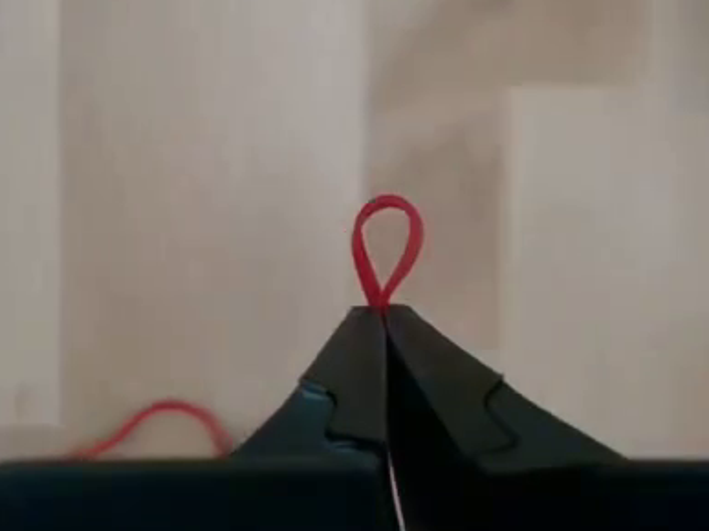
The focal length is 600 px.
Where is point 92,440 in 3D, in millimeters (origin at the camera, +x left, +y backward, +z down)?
(81, -182, 54)

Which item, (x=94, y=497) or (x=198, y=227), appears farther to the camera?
(x=198, y=227)

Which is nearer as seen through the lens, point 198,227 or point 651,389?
point 198,227

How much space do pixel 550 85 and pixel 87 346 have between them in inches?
6.76

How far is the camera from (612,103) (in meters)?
0.205

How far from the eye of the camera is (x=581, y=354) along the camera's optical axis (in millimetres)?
209

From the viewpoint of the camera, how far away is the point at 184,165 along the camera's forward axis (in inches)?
7.13

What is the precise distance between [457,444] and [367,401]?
0.012 m

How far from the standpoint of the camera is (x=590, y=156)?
20.5 cm

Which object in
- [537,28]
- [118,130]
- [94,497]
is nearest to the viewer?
[94,497]

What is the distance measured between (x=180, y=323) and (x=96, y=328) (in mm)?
26

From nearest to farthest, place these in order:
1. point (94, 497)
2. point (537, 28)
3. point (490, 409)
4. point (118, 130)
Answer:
point (94, 497) → point (490, 409) → point (118, 130) → point (537, 28)

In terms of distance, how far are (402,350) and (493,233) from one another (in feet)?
0.406

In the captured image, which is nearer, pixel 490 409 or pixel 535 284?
pixel 490 409

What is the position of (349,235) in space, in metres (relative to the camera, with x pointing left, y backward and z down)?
(0.002, -0.192, -0.010)

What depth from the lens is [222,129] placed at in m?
0.182

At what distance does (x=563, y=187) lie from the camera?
0.204 meters

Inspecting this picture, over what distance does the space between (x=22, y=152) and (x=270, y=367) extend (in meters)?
0.100

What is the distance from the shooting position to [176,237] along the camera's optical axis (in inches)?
7.18

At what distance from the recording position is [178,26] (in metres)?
0.178

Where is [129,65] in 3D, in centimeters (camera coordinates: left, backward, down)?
(6.9, -17.6, -6.2)

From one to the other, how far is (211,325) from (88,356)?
39 mm

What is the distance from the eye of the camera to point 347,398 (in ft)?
0.235
